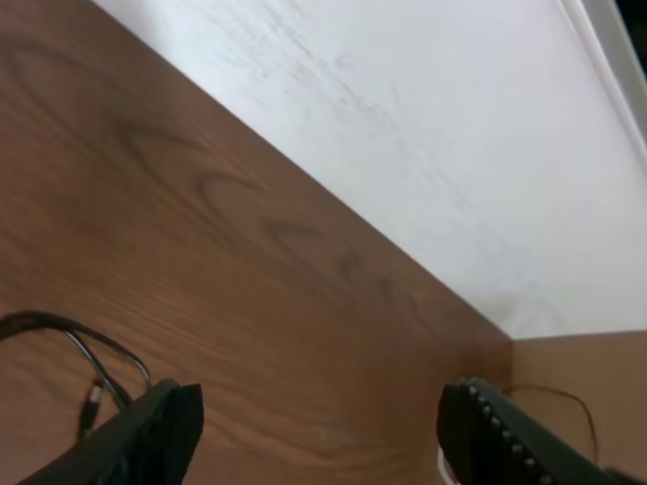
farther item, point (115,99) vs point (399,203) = point (399,203)
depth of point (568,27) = 38.7 cm
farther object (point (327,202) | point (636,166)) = point (327,202)
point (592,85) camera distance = 43.0 cm
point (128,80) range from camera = 46.6 cm
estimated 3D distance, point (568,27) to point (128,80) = 41.4 cm
